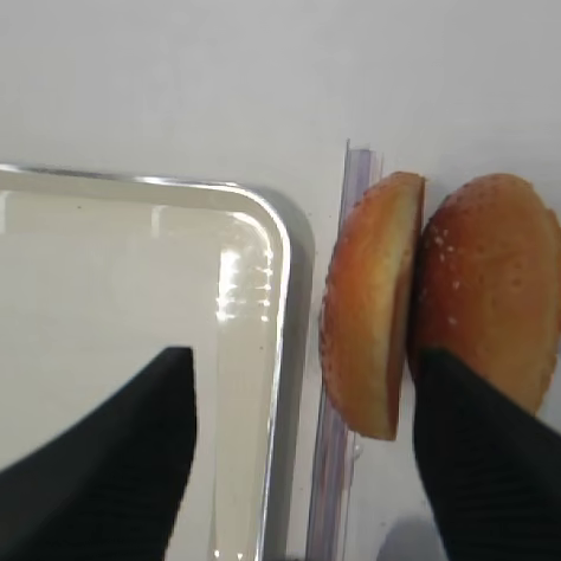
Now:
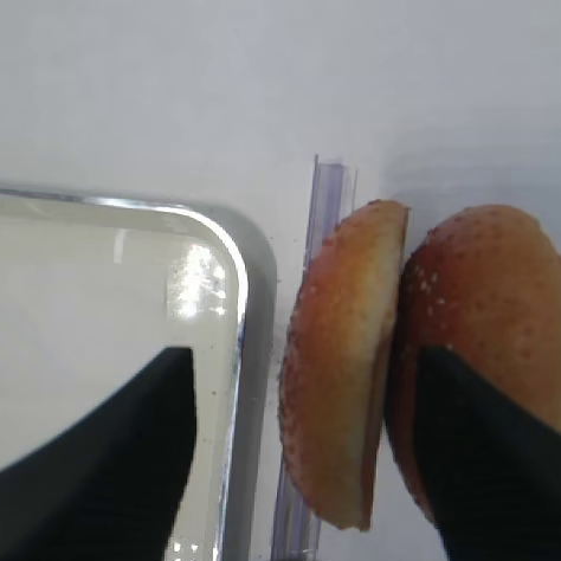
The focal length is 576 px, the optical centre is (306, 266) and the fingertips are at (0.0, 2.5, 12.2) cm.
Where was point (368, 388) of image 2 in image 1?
[391, 308]
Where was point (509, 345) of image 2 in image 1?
[503, 276]
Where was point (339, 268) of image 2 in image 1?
[366, 220]
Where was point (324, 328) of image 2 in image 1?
[355, 266]
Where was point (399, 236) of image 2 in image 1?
[416, 196]
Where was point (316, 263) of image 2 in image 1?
[348, 220]
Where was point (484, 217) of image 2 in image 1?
[487, 181]
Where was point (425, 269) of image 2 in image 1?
[439, 227]
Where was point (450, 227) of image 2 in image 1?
[460, 192]
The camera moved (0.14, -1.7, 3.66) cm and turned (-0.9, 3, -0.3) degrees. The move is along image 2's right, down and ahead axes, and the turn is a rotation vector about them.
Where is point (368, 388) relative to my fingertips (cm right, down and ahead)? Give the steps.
Match in image 1: (391, 308)
Lens distortion: small
Corrected for the turn = (391, 308) rotated by (0.9, -3, 0.3) degrees = (360, 299)
Parallax in y = 299 - 388 = -89 px
Pixels from centre = 299 - 266 = 33 px
Depth = (focal length * move down - pixels from centre * move ahead) / parallax = (576 * (-1.7) - 33 * 3.66) / (-89) = (-979.2 - 120.78) / (-89) = -1099.98 / (-89) = 12.4 cm
Right of the camera = (x - centre x) * depth / focal length = (368 - 306) * 12.4 / 576 = 1.3 cm
Down from the camera = (y - centre y) * depth / focal length = (388 - 266) * 12.4 / 576 = 2.6 cm
From the fingertips = (right, down, depth) - fingertips = (1.3, 2.6, 12.4) - (0.0, 2.5, 12.2) = (1.3, 0.1, 0.2) cm
Is that point where the fingertips would close? yes
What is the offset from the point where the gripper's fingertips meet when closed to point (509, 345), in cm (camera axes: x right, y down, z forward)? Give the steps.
Match in image 1: (503, 276)
Lens distortion: small
Corrected for the turn = (503, 276) rotated by (0.9, -3, 0.3) degrees = (470, 268)
Parallax in y = 268 - 345 = -77 px
Pixels from centre = 268 - 266 = 2 px
Depth = (focal length * move down - pixels from centre * move ahead) / parallax = (576 * (-1.7) - 2 * 3.66) / (-77) = (-979.2 - 7.32) / (-77) = -986.52 / (-77) = 12.8 cm
Right of the camera = (x - centre x) * depth / focal length = (509 - 306) * 12.8 / 576 = 4.5 cm
Down from the camera = (y - centre y) * depth / focal length = (345 - 266) * 12.8 / 576 = 1.8 cm
From the fingertips = (right, down, depth) - fingertips = (4.5, 1.8, 12.8) - (0.0, 2.5, 12.2) = (4.5, -0.7, 0.6) cm
Is that point where the fingertips would close? maybe
